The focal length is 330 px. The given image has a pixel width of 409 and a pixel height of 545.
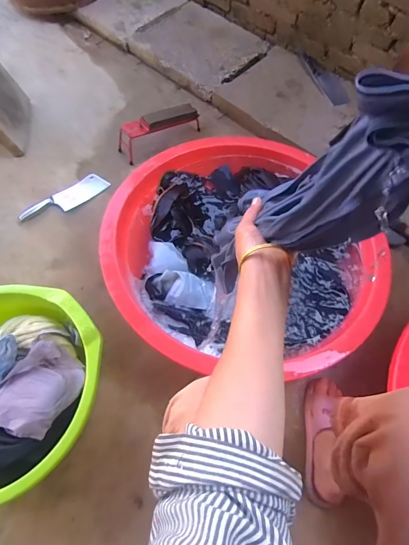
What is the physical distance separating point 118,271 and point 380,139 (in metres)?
0.607

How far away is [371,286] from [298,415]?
35.3 centimetres

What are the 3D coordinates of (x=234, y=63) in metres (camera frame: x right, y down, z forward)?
(0.124, -0.868, 1.363)

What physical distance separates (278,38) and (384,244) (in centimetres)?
110.5

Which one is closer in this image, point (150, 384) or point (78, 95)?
point (150, 384)

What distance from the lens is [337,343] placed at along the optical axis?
0.717m

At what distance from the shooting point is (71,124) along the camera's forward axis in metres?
1.242

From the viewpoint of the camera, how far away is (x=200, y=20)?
1538mm

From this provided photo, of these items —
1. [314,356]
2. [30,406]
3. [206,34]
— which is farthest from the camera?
[206,34]

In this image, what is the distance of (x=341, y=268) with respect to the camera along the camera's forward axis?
835 mm

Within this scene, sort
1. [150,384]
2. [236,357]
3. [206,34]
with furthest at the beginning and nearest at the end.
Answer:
[206,34] → [150,384] → [236,357]

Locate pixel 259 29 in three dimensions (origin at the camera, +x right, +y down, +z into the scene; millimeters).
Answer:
(238, -1052, 1419)

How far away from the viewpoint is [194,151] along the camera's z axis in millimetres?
956

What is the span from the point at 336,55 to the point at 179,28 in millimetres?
724

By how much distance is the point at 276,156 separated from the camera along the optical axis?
967 mm

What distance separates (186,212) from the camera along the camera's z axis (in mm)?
891

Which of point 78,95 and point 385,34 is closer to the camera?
point 385,34

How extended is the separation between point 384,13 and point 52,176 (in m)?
1.220

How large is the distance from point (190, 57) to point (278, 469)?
5.161ft

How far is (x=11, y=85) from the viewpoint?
1164mm

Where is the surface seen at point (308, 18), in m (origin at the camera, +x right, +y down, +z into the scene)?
(0.401, -0.978, 1.261)

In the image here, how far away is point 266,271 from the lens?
35.4 cm

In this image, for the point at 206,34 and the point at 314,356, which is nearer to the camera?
the point at 314,356
